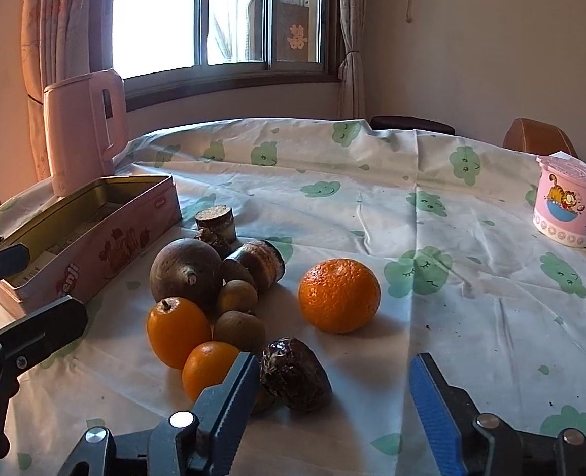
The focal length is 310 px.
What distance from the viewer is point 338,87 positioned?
222.7 cm

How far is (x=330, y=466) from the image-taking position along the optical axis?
0.10m

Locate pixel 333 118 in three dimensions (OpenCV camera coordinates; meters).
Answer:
(0.293, -0.942, 2.300)

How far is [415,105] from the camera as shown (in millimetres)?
2195

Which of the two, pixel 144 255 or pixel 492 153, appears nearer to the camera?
pixel 144 255

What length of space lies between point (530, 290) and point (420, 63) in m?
2.45

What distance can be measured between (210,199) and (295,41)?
2.08m

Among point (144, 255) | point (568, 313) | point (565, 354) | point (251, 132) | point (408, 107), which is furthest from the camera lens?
point (408, 107)

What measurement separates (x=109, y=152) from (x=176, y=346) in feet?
1.63

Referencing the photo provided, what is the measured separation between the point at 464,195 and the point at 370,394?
309mm

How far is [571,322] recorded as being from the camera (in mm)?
154

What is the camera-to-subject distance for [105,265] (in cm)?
22.7

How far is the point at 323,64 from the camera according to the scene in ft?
6.89

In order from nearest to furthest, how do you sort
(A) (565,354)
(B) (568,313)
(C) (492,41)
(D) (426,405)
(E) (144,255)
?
(D) (426,405) < (A) (565,354) < (B) (568,313) < (E) (144,255) < (C) (492,41)

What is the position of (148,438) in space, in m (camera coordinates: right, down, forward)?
(-0.040, 0.050, 0.063)

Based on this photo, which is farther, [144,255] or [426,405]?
[144,255]

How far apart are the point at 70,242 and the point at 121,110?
0.922 ft

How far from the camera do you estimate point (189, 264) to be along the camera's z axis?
0.17m

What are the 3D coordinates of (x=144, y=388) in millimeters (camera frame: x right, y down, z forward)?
(-83, 78, 141)

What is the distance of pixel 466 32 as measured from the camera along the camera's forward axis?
1.69 m

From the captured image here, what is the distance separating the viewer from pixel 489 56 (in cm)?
166.6

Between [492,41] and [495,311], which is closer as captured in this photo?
[495,311]

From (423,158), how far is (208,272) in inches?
12.97
